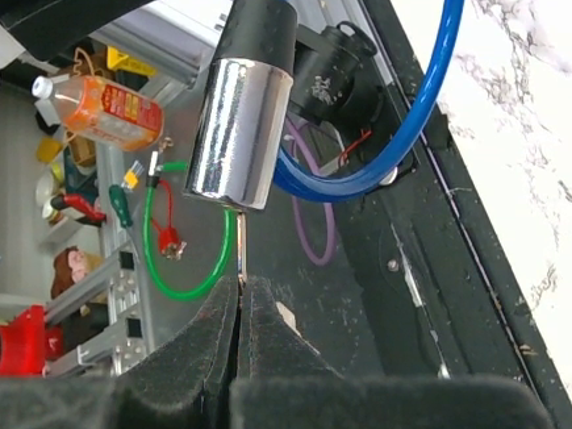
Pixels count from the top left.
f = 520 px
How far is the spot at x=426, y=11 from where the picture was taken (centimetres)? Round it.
I'd say 58 centimetres.
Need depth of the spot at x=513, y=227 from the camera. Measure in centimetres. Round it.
It's roughly 47 centimetres from the lens.
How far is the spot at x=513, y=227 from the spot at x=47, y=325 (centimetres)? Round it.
Around 85 centimetres.
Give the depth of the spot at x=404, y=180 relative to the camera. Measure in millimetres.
That's 551 millimetres.
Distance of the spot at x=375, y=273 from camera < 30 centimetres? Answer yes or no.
No
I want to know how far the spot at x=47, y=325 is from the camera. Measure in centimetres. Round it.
It's roughly 96 centimetres from the lens.
